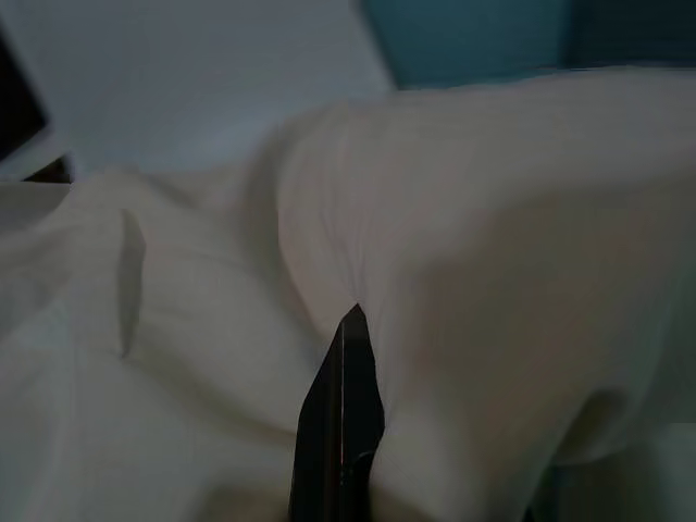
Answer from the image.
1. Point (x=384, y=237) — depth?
9.7 centimeters.
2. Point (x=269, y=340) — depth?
11.1 centimeters.
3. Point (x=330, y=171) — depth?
13.2 centimeters.
